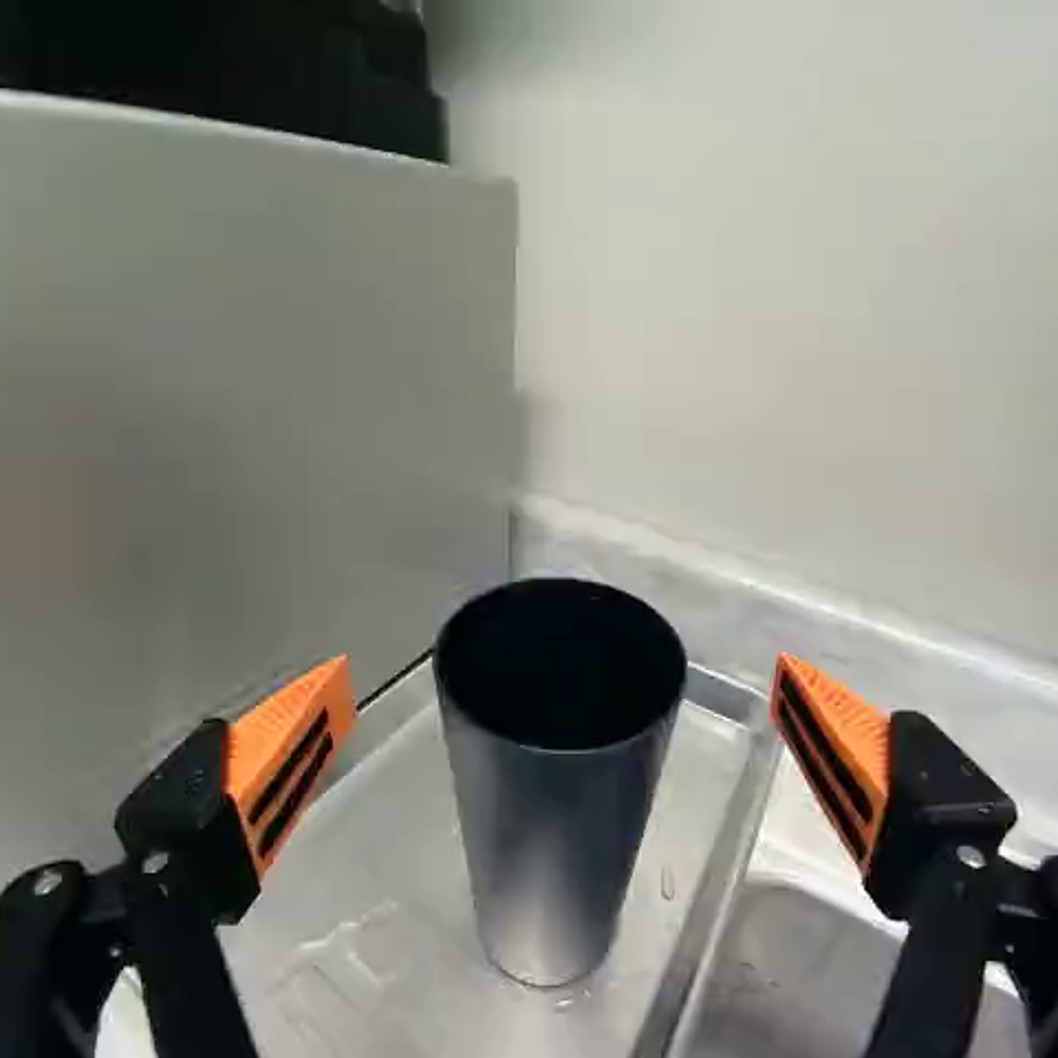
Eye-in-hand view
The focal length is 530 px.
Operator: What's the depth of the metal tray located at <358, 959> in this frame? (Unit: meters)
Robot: 0.239 meters
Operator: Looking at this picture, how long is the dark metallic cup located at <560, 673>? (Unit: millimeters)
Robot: 180 millimeters
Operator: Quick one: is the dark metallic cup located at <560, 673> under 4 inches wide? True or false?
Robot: true
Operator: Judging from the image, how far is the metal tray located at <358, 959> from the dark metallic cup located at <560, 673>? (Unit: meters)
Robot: 0.163 meters
